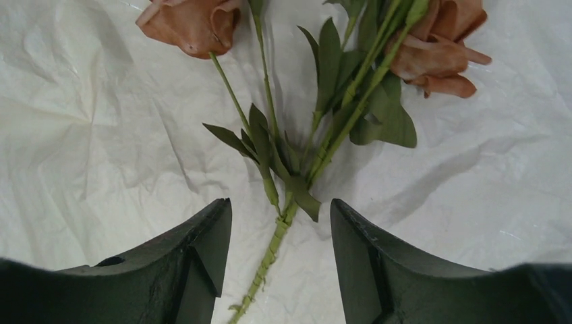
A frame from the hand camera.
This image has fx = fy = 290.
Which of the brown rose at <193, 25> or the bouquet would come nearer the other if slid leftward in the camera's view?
the bouquet
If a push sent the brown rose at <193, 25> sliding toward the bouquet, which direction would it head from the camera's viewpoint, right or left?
right
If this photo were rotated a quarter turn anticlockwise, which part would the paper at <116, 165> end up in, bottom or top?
bottom
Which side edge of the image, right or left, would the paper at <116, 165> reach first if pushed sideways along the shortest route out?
left
